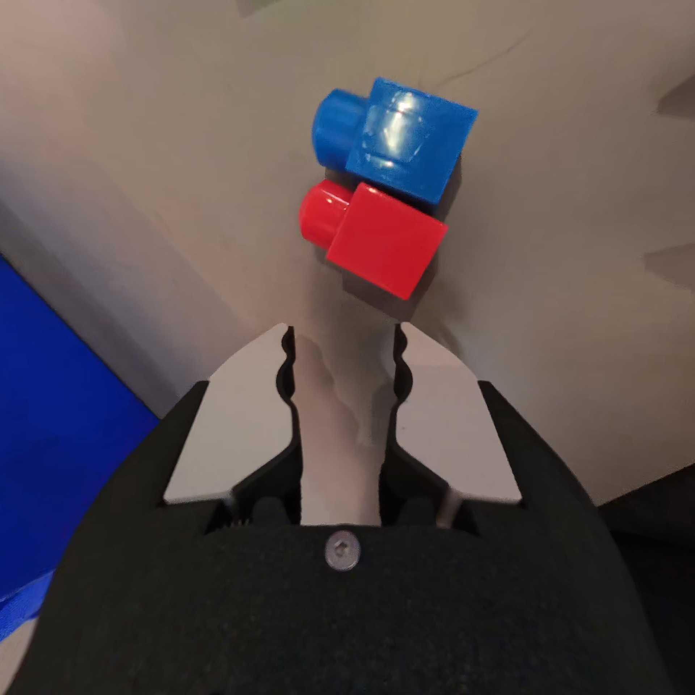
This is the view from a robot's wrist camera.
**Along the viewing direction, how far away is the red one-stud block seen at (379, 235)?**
roughly 11.2 cm

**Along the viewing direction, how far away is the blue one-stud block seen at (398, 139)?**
roughly 10.4 cm

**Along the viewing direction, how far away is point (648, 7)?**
roughly 10.7 cm

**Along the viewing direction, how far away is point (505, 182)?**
roughly 12.8 cm

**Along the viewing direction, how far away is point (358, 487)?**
roughly 17.7 cm

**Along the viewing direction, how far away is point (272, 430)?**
roughly 7.5 cm

